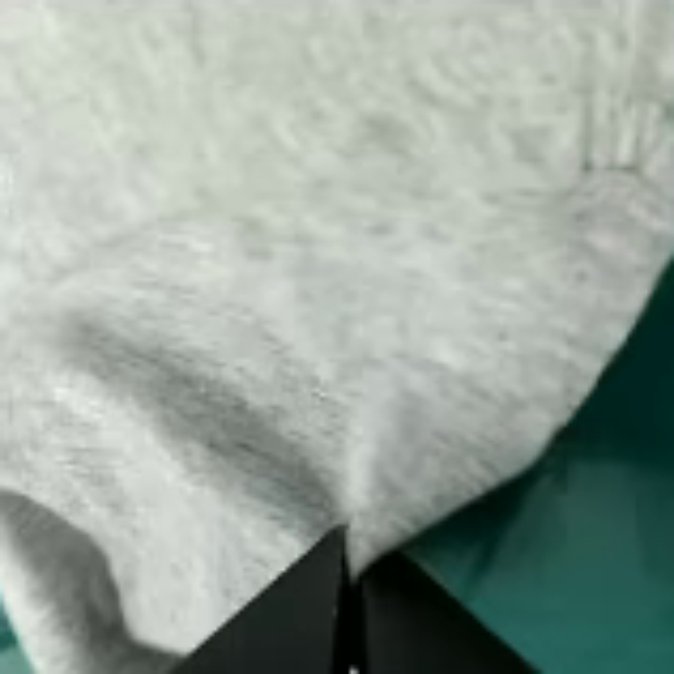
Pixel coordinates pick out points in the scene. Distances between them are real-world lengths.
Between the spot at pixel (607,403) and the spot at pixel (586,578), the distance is 3 cm.
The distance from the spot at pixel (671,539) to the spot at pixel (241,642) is 7 cm.
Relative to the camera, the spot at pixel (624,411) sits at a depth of 14 cm.
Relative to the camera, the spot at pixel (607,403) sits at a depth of 14 cm.
